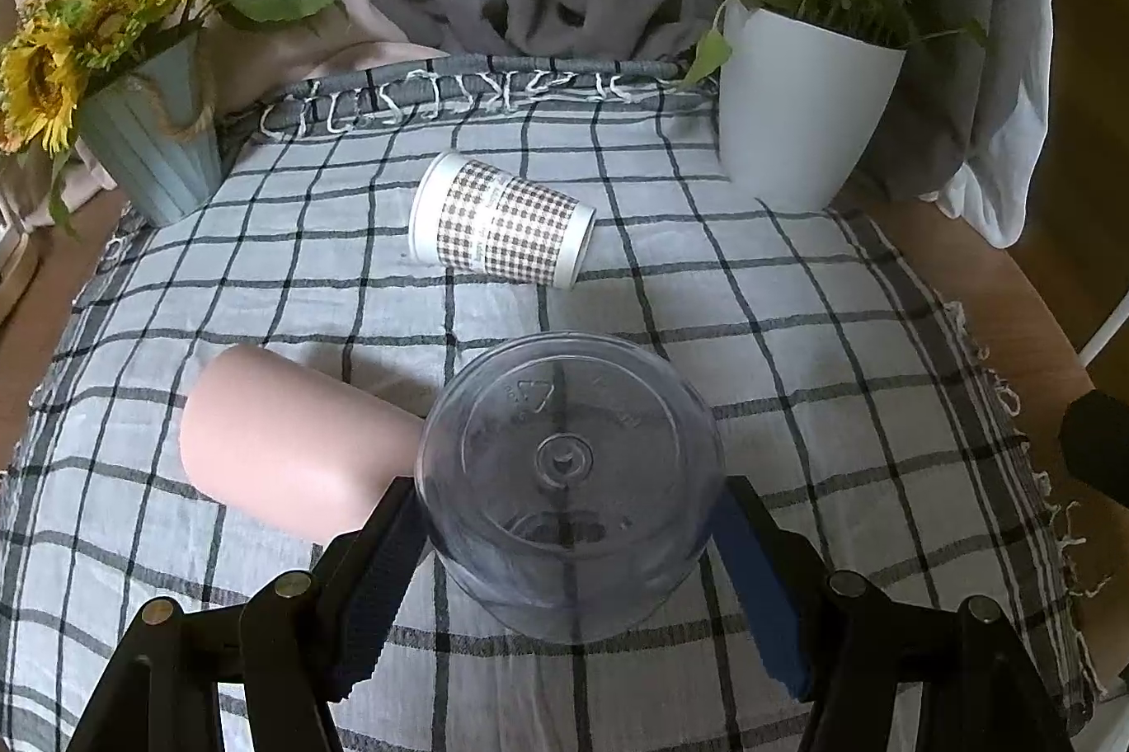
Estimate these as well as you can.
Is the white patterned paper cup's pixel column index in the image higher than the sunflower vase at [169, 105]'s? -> yes
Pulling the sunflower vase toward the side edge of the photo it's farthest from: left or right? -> right
